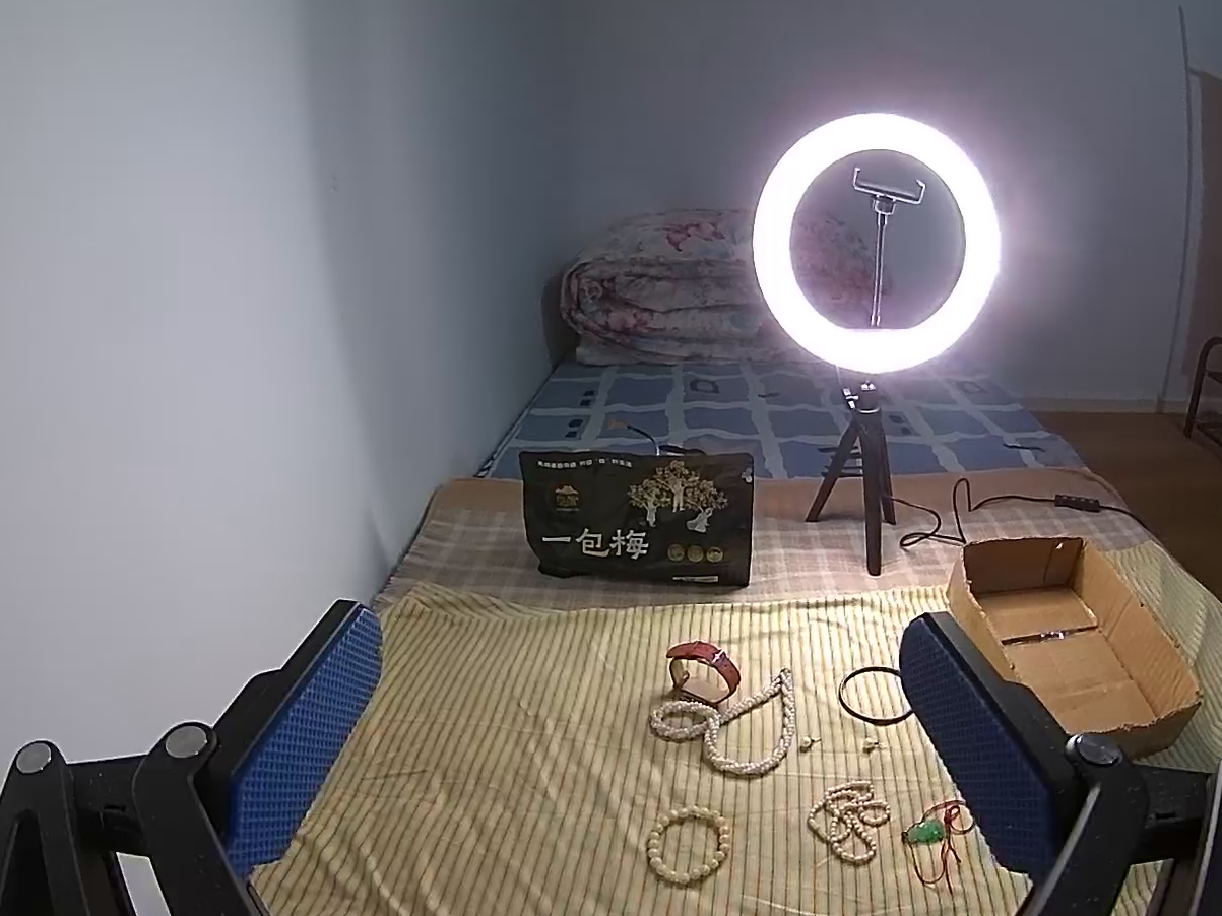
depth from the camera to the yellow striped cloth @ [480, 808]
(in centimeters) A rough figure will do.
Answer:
39 cm.
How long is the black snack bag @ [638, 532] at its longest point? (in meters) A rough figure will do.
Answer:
0.24 m.
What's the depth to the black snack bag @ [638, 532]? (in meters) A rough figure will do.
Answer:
0.64 m.
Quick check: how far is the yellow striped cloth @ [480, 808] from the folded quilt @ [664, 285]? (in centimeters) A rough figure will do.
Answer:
117 cm.
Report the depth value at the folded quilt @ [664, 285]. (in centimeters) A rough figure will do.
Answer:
137 cm.
